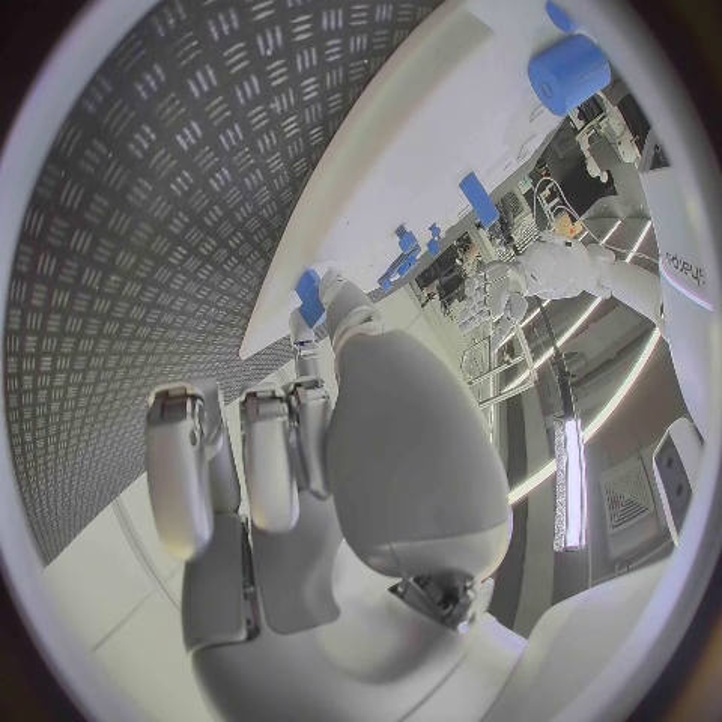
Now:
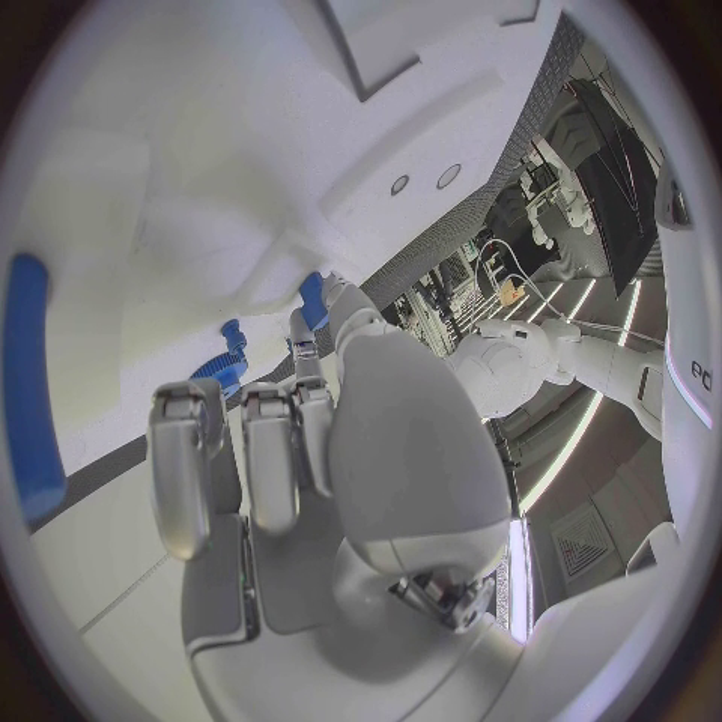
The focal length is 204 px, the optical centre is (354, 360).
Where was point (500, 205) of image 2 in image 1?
[550, 136]
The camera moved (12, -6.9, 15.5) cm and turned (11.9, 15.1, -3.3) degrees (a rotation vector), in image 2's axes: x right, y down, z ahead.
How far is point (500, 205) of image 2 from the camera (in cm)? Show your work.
In image 1: (550, 136)
Lens distortion: too large to triangulate
Estimated depth ~ 144.9 cm
